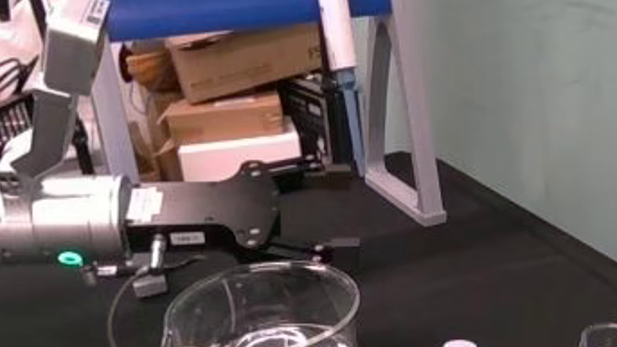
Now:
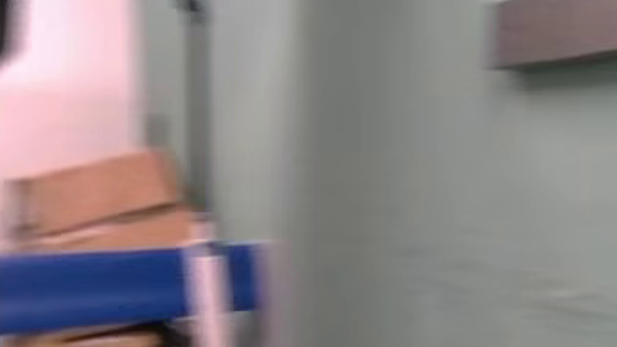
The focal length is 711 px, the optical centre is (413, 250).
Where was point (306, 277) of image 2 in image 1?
[428, 19]
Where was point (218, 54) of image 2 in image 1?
out of view
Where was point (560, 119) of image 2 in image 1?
out of view
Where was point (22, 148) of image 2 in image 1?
out of view
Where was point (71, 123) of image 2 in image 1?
out of view
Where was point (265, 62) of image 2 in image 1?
out of view
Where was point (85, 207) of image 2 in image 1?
out of view
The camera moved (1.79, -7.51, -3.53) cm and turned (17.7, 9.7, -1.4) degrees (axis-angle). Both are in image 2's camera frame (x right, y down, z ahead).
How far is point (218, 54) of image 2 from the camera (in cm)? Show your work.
In image 1: out of view, so can't triangulate
Depth ≈ 191.2 cm
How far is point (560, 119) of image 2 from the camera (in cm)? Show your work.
In image 1: out of view, so can't triangulate
Depth ≈ 90.8 cm
